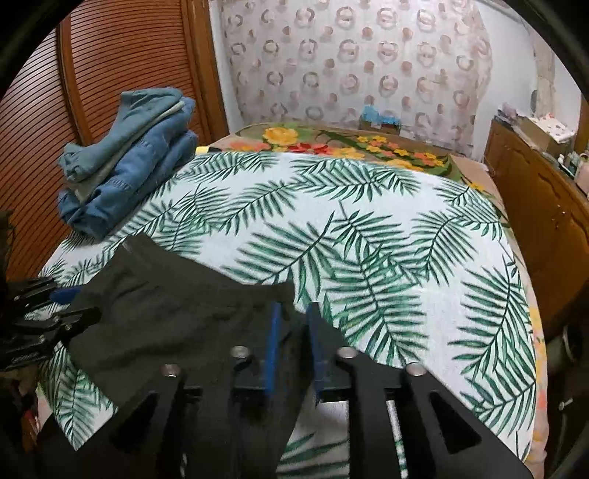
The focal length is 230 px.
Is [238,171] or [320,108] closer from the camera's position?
[238,171]

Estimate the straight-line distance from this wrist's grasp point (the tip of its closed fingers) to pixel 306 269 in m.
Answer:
0.07

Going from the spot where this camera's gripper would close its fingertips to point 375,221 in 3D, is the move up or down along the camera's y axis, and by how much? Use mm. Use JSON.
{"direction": "up", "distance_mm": 70}

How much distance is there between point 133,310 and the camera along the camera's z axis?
0.15m

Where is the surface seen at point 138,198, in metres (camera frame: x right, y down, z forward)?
(-0.239, -0.087, 0.300)

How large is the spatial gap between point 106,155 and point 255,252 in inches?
10.51

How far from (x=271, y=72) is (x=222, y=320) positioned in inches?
82.51

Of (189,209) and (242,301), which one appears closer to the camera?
(242,301)

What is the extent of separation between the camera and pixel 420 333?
0.494 ft

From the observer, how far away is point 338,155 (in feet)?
3.12

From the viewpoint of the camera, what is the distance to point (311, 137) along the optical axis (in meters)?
1.11

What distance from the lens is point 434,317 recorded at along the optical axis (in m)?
0.16

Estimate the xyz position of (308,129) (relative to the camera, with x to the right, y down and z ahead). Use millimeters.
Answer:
(101, -722, 1209)

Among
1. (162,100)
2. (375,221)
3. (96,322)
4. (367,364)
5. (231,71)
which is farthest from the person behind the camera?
(231,71)

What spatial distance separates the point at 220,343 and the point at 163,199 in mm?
266

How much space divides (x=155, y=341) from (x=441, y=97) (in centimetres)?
208.7

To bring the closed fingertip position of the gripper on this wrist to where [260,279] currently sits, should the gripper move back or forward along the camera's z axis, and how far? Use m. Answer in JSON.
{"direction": "forward", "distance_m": 0.065}

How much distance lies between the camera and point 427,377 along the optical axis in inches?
2.42

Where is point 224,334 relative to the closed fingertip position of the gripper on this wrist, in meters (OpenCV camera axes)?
(-0.047, 0.019, 0.019)

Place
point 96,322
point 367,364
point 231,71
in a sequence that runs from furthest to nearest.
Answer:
point 231,71 > point 96,322 > point 367,364

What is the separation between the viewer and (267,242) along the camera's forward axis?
22.4 centimetres

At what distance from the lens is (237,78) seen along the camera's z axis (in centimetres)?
162.3

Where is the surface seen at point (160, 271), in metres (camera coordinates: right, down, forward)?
(-0.113, 0.015, 0.178)

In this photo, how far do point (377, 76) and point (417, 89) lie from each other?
329 mm

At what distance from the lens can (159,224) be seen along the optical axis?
0.27 metres

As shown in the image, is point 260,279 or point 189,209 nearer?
point 260,279

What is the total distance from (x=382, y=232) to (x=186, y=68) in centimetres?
123.1
